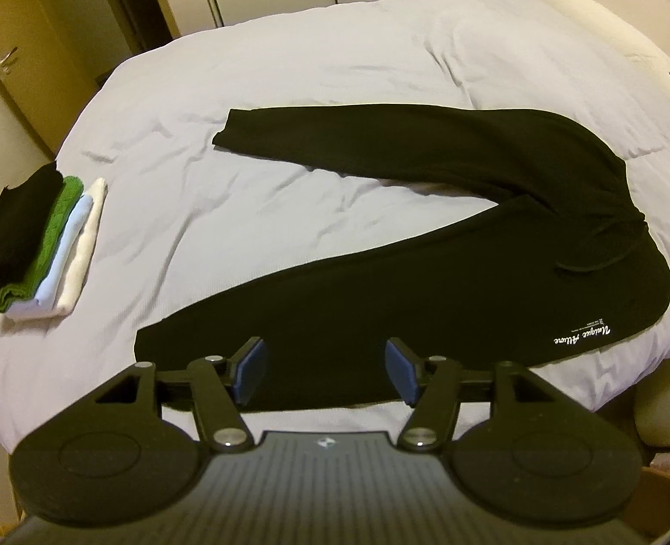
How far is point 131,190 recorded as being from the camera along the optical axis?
57.3 centimetres

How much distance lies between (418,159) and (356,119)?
158 mm

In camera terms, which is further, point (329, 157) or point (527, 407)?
point (329, 157)

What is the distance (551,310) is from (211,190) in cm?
58.9

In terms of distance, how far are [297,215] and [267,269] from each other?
10.7cm

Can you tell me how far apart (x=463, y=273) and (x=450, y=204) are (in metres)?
0.14

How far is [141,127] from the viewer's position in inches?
26.47

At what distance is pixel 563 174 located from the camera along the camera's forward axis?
1.518 ft

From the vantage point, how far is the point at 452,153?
0.52m

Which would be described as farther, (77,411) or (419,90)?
(419,90)

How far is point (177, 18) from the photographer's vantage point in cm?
167.9

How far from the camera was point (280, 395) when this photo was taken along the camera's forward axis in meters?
0.36

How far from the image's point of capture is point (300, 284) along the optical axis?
0.42 m

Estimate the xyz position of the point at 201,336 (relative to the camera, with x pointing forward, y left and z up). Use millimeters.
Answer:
(402, 177, -86)

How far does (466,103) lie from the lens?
2.021 ft

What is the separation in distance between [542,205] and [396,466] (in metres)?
0.52

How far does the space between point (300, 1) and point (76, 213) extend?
219.3 centimetres

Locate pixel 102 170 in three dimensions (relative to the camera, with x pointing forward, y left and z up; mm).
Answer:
(615, 568, 248)

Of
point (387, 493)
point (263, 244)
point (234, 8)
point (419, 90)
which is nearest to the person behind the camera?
point (387, 493)

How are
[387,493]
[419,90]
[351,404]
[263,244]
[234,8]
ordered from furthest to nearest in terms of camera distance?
[234,8] → [419,90] → [263,244] → [351,404] → [387,493]

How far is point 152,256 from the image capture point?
19.06 inches

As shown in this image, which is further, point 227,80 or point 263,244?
point 227,80

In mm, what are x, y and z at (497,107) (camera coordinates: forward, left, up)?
(580, -361, 356)
